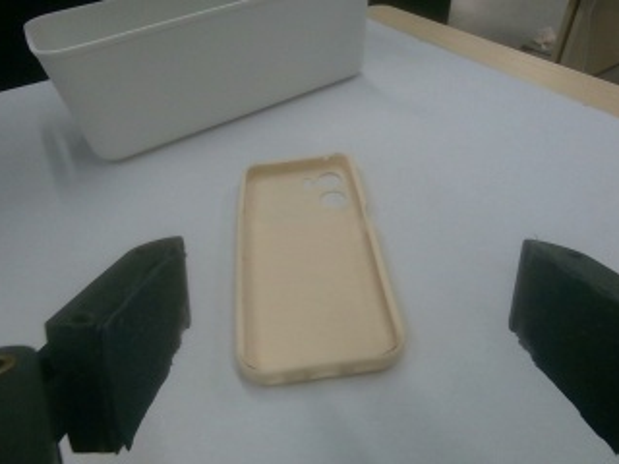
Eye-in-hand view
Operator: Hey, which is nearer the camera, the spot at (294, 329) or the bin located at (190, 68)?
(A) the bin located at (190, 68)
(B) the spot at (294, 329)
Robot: (B)
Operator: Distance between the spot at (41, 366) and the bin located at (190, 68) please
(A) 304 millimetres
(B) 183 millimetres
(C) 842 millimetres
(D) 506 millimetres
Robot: (A)
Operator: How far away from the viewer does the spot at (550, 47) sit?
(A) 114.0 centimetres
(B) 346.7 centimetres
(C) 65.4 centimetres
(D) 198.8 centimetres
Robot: (D)
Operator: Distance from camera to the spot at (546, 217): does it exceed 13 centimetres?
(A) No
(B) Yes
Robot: (B)
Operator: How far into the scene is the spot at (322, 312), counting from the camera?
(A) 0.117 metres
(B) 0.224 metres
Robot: (B)
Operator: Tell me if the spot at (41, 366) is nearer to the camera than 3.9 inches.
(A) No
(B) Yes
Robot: (B)
